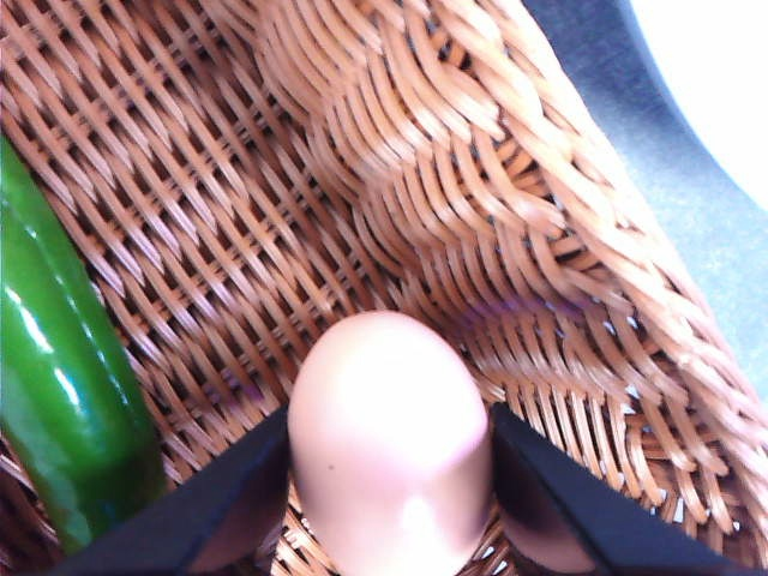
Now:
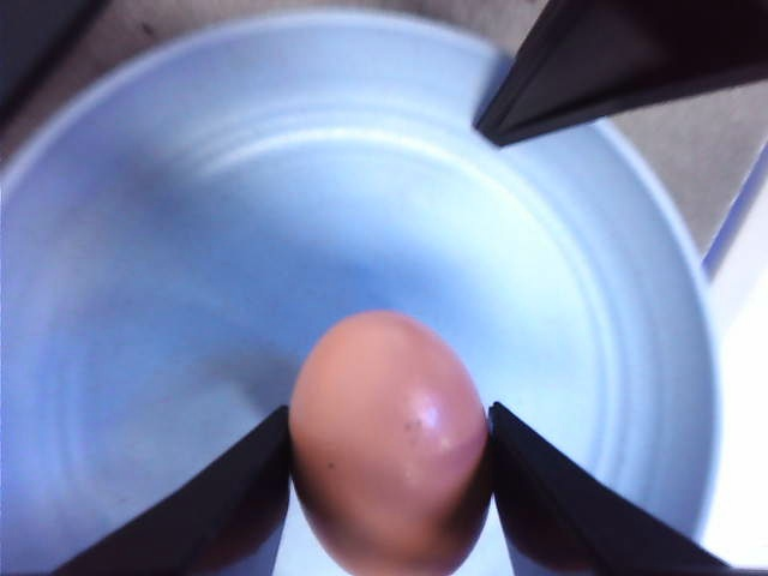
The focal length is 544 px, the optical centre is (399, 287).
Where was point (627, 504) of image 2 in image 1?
on the gripper
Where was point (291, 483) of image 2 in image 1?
on the gripper
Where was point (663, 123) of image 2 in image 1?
out of view
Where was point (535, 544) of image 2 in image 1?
on the gripper
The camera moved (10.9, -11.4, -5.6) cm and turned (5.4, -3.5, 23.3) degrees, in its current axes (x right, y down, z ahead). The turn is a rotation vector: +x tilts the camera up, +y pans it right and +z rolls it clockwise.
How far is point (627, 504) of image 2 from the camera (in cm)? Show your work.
Match in image 1: it moves with the camera, so can't triangulate
Depth by eye ~ 8.2 cm
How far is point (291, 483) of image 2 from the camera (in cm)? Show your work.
Match in image 1: it moves with the camera, so can't triangulate
Depth by eye ~ 11.6 cm
